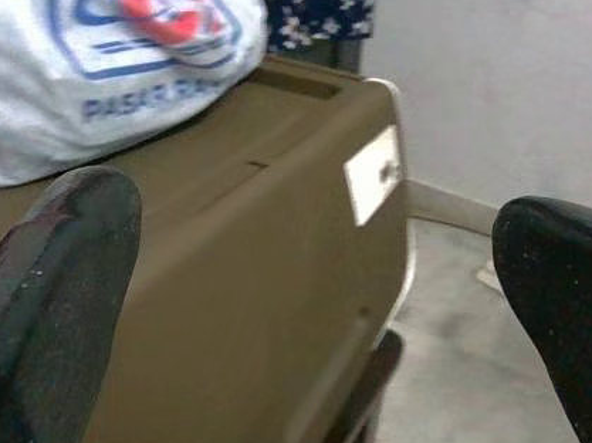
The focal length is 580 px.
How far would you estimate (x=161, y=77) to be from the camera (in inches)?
14.87

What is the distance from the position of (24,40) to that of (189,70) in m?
0.118

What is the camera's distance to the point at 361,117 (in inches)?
17.23

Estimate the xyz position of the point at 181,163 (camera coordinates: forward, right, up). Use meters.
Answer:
(0.367, -0.074, 0.037)

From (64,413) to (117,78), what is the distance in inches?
11.88

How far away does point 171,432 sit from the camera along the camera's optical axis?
0.912 feet

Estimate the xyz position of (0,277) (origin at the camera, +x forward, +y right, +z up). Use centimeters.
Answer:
(6.4, -3.3, -0.6)

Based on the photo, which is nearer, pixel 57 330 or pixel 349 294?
pixel 57 330

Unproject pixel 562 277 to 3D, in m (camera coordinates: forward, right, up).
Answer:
(0.084, 0.038, -0.008)

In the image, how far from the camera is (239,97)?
0.482 metres

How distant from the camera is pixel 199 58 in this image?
0.383 meters

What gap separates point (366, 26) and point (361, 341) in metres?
0.927

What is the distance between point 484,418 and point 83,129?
0.950 metres

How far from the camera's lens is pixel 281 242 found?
345 mm

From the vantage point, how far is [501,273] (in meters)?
0.104

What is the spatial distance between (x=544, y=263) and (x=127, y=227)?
0.066 meters

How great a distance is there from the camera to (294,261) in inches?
14.14

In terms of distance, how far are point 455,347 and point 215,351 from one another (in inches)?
38.69

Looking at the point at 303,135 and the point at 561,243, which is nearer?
the point at 561,243

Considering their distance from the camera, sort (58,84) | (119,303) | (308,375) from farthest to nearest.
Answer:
(308,375) > (58,84) > (119,303)

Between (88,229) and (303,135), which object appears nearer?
(88,229)

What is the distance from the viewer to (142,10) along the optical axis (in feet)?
1.139

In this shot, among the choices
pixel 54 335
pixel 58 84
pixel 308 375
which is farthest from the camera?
pixel 308 375
